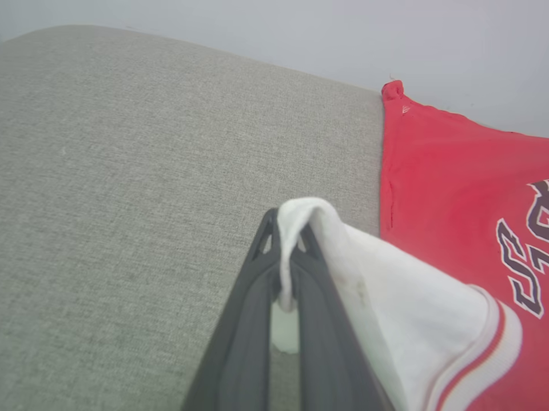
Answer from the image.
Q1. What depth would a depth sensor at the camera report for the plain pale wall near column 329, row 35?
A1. Depth: 0.467 m.

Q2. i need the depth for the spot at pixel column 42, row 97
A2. Estimated at 0.228 m.

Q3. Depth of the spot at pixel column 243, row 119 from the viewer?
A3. The camera is 0.249 m from the spot at pixel column 243, row 119.

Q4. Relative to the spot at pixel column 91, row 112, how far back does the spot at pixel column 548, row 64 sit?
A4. My estimate is 0.210 m.

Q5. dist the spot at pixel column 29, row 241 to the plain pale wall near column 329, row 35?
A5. Roughly 0.500 m.

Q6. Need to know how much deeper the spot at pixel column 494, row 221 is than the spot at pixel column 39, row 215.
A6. 0.053 m.

